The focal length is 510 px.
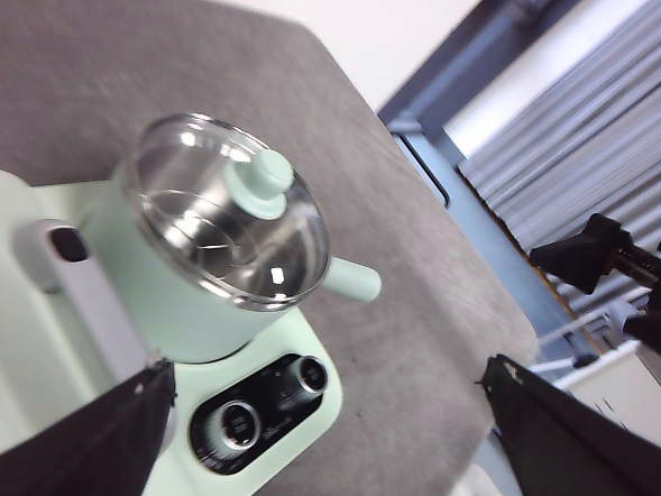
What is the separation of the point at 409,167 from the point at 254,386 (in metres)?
0.683

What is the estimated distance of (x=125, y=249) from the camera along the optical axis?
0.309 meters

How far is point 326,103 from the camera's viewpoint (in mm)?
897

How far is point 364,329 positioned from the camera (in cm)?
60.3

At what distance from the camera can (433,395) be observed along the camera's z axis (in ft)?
2.021

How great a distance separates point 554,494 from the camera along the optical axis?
9.2 centimetres

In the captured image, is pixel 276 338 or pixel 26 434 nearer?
pixel 26 434

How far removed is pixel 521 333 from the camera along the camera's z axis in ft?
2.864

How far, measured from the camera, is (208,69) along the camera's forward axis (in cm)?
70.8

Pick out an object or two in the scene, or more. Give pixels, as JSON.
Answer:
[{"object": "steamer", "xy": [217, 250]}]

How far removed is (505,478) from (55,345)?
54.5 cm

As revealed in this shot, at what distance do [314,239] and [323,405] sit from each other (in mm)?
139

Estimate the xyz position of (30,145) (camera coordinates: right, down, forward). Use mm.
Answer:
(-261, -89, 447)

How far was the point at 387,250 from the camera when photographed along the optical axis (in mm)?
742

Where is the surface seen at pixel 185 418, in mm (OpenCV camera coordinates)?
(-94, 111, 333)

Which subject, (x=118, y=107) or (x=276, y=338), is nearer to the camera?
(x=276, y=338)

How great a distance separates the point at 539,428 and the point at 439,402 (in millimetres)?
552

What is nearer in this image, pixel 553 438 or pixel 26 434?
pixel 553 438
